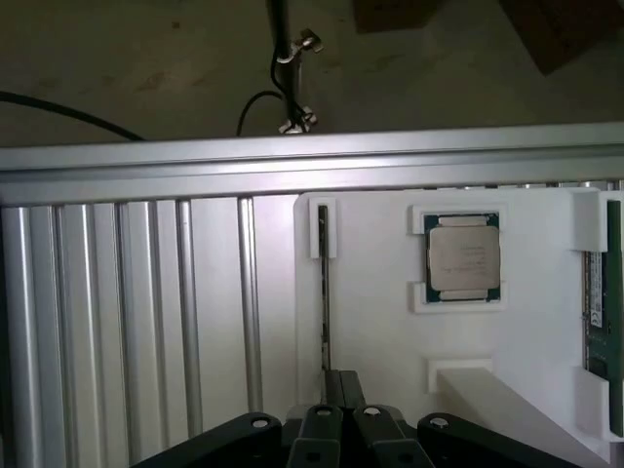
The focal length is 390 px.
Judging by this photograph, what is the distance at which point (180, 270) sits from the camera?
247 millimetres

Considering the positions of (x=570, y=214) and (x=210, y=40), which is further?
(x=210, y=40)

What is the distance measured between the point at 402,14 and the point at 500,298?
1118mm

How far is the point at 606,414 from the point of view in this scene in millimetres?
218

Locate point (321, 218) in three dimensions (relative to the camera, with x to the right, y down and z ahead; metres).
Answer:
(0.006, -0.011, 0.215)

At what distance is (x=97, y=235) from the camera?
0.801 ft

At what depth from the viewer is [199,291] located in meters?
0.246

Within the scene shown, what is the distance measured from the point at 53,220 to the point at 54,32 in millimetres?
1190

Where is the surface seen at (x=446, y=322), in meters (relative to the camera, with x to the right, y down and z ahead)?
(0.084, 0.052, 0.237)

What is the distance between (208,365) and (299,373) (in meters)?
0.060

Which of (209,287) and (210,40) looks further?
(210,40)

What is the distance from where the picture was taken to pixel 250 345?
0.809ft

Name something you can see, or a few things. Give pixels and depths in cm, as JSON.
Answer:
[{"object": "ram", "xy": [323, 292], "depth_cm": 22.5}, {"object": "ribbed counter", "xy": [146, 313], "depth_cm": 24.5}, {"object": "square silver processor chip", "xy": [462, 254], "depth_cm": 22.5}, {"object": "aluminium rail", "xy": [292, 161], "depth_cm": 24.7}, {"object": "white holder", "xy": [370, 331], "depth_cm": 23.7}]

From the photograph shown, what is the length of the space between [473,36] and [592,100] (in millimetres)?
398

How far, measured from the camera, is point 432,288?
228mm

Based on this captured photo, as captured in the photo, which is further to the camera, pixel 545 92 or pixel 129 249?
pixel 545 92

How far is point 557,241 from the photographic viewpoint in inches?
9.43

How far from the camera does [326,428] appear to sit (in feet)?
0.323
